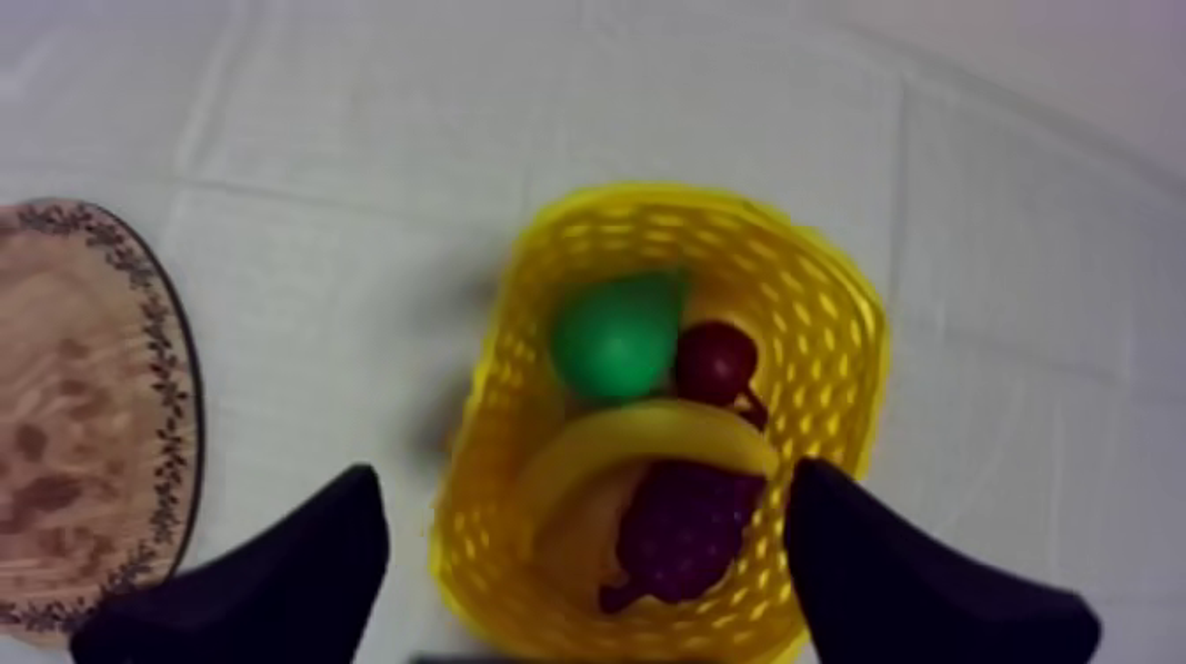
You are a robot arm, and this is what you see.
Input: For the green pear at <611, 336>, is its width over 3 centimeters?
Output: yes
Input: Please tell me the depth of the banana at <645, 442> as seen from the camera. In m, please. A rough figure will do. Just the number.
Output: 0.33
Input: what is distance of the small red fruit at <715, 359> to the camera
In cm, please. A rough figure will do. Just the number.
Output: 34
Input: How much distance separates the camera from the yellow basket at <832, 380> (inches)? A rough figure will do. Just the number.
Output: 13
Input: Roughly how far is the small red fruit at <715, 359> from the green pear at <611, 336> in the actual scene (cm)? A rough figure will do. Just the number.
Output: 5
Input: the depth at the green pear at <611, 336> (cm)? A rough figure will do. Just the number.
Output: 33
